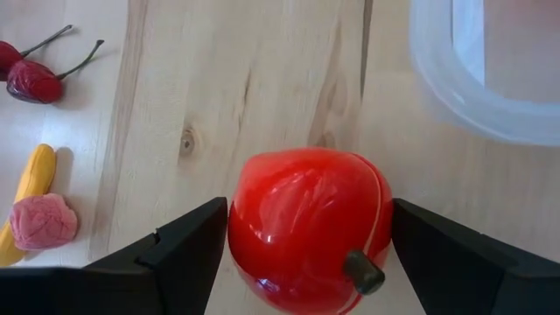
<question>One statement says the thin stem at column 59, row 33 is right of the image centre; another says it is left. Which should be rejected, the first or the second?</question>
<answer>The first</answer>
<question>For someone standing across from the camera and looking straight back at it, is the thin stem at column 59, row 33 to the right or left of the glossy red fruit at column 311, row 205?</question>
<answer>Right</answer>
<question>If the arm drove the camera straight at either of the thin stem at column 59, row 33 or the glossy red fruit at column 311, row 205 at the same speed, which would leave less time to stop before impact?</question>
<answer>The glossy red fruit</answer>
